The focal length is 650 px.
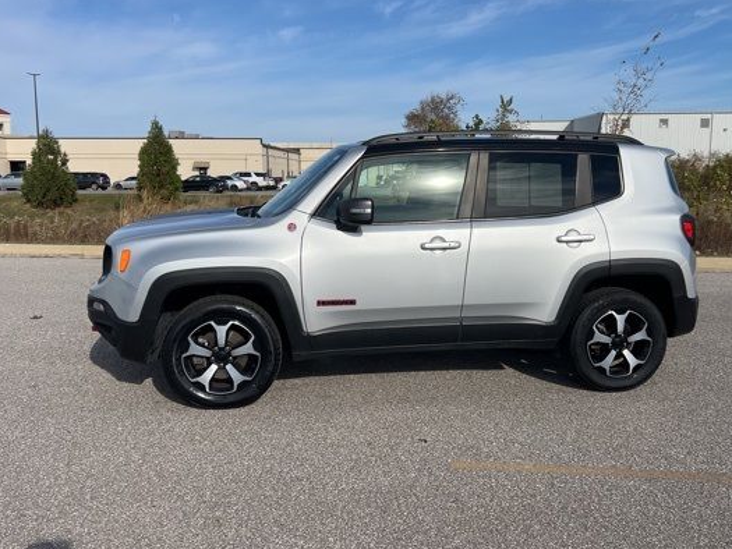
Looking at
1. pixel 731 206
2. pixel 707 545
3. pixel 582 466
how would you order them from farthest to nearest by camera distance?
pixel 731 206, pixel 582 466, pixel 707 545

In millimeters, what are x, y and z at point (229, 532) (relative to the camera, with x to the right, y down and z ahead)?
(-627, 1190, 3038)

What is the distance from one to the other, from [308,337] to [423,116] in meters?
39.4

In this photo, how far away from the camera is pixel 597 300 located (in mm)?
4659

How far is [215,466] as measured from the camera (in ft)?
12.1

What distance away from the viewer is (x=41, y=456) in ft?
12.5

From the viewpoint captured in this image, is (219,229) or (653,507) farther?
(219,229)

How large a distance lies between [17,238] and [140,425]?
1048cm

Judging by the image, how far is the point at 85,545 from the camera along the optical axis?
9.66 feet

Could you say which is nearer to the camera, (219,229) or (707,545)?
(707,545)

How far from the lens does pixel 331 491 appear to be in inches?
134

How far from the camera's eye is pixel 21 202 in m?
23.8

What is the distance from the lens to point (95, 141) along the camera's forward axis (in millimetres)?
74177

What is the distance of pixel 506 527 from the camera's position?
305 centimetres

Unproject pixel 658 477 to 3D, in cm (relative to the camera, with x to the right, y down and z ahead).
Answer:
(159, 110, 349)

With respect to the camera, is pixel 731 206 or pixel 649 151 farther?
pixel 731 206

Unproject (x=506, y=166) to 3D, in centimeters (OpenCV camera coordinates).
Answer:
(101, -77, 458)

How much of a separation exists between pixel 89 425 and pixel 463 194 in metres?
2.90

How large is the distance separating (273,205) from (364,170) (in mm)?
811

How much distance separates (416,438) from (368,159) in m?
1.91

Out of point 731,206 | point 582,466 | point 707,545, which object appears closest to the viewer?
point 707,545

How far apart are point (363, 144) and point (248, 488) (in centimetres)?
246

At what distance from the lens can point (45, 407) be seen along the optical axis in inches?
179
